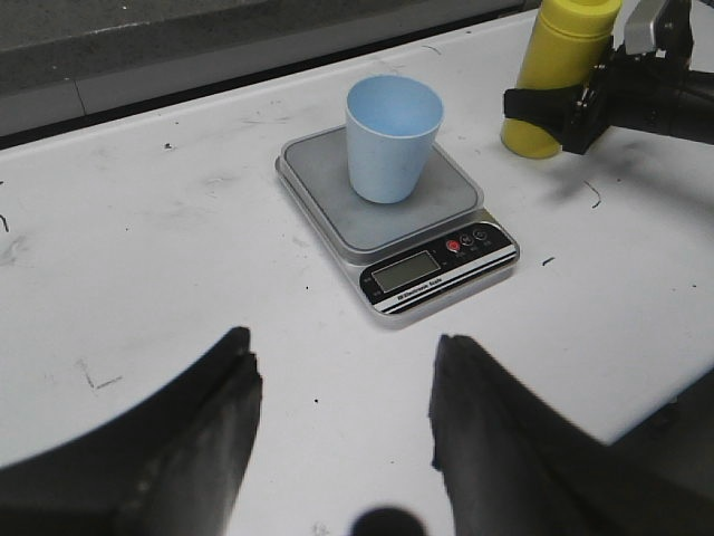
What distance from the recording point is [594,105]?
454mm

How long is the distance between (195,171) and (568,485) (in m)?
0.499

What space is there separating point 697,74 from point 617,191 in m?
0.138

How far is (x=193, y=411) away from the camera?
0.258ft

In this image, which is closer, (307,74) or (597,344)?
(597,344)

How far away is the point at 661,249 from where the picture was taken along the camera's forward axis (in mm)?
502

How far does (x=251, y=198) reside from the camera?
504mm

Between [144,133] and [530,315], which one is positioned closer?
[530,315]

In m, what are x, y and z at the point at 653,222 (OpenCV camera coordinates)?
(0.281, -0.019, 0.524)

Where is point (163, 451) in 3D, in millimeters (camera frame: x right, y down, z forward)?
(-24, 26, 68)

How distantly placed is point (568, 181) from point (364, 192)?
9.09 inches

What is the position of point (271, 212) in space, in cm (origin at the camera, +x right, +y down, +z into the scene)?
(-7.8, -2.8, 49.5)

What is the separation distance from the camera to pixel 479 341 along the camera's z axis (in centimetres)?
42.1

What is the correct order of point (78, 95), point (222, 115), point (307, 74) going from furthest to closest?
point (307, 74)
point (222, 115)
point (78, 95)

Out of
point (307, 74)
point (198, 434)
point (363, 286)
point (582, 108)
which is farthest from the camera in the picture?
point (307, 74)

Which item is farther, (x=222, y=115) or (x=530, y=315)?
(x=222, y=115)

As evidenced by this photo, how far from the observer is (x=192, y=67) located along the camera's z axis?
568mm

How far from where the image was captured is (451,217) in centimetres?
45.9

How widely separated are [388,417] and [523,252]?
200mm

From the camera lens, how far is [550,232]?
0.506 meters

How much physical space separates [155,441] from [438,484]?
32.1 cm

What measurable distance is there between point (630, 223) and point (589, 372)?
0.179 metres

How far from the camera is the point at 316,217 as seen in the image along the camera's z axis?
0.456 m
